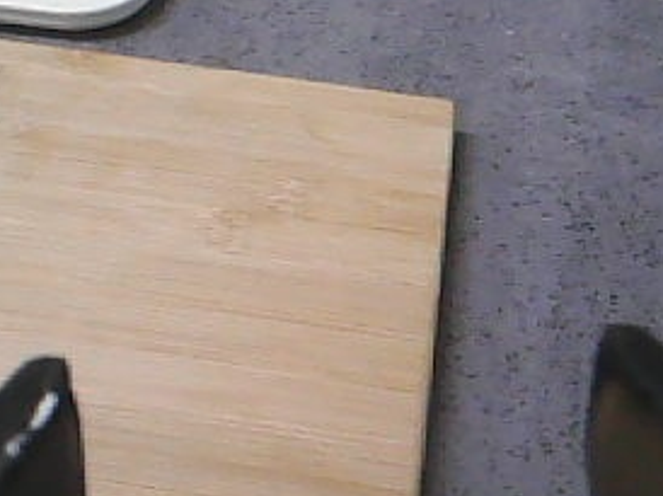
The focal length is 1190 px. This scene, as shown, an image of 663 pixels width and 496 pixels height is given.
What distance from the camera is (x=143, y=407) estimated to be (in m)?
0.32

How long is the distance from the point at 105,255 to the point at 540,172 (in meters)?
0.17

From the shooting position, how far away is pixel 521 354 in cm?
36.2

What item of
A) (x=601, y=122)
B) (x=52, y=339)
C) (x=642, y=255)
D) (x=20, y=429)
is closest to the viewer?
(x=20, y=429)

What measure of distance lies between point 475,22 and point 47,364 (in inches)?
17.15

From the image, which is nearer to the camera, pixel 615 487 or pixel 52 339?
pixel 615 487

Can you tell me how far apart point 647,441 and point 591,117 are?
385 mm

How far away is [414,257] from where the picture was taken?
36.8 cm

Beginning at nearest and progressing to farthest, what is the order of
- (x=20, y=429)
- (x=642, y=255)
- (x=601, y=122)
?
1. (x=20, y=429)
2. (x=642, y=255)
3. (x=601, y=122)

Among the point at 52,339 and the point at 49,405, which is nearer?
the point at 49,405

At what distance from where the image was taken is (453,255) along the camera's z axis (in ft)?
1.29

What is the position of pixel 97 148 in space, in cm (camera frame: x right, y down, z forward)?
(-7.9, -3.4, 40.2)

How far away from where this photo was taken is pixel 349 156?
0.41m

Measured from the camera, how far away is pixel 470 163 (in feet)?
1.44

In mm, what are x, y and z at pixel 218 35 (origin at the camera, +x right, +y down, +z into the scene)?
(-48, -90, 499)

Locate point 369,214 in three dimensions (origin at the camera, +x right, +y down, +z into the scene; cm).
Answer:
(1.2, -1.1, 38.4)

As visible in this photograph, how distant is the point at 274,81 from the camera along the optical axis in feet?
1.45

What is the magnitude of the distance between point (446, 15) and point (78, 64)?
0.571 ft

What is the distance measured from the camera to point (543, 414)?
0.34m

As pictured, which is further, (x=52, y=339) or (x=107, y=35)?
(x=107, y=35)

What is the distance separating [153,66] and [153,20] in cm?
6.6

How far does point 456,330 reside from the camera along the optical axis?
36.6 cm

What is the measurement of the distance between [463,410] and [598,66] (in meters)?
0.22
